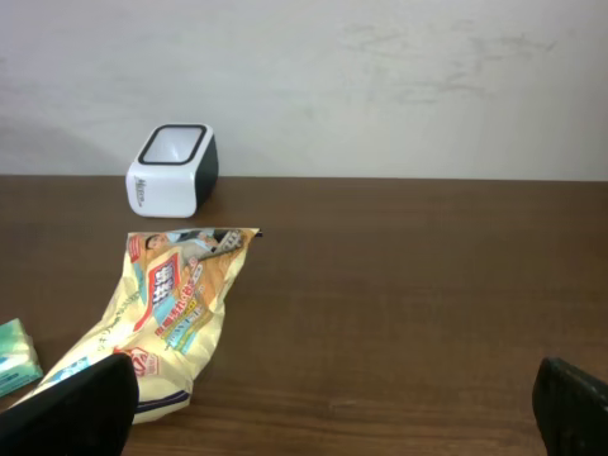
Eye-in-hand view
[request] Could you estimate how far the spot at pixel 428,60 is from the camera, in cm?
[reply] Approx. 53.2 cm
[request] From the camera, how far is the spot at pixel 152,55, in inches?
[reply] Approx. 23.0 in
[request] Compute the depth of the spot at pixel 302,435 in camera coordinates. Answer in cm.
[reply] Approx. 26.5 cm
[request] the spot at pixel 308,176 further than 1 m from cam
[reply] No
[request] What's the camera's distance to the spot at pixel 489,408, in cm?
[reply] Approx. 27.1 cm
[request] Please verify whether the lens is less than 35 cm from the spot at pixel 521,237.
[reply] No
